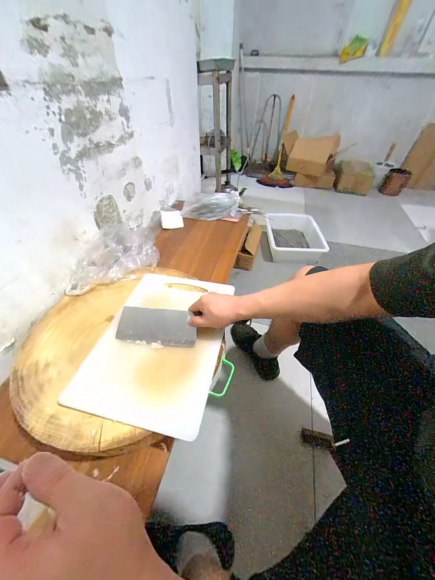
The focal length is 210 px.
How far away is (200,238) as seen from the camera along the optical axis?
3.430ft

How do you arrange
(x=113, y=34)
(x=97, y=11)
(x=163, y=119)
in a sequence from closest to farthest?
(x=97, y=11) → (x=113, y=34) → (x=163, y=119)

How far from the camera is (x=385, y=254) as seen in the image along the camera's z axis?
1.335 m

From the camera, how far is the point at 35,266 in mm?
501

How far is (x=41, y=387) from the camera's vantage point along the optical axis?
1.368 feet

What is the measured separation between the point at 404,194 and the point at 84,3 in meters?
2.565

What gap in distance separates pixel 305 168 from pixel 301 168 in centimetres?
6.6

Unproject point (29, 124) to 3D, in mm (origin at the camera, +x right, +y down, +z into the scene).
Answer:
(-388, -343, 440)

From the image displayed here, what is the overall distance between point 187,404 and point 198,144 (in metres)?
1.518

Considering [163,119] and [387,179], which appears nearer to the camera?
[163,119]

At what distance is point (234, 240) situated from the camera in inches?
42.94

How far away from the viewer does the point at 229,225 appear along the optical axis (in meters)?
1.015

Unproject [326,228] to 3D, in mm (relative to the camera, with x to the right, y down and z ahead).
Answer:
(1014, -576, 1982)

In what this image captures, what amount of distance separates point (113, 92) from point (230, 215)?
581 mm

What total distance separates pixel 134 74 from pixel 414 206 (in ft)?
7.908

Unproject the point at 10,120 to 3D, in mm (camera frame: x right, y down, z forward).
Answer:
(-398, -326, 408)

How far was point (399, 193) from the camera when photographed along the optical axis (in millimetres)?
2014

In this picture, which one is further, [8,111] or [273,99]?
[273,99]

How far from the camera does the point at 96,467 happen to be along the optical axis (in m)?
0.386

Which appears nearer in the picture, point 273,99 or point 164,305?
point 164,305

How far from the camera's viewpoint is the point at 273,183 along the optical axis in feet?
6.936

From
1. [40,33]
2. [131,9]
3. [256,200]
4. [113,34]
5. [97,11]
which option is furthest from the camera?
[256,200]

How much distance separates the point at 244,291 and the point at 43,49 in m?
1.128
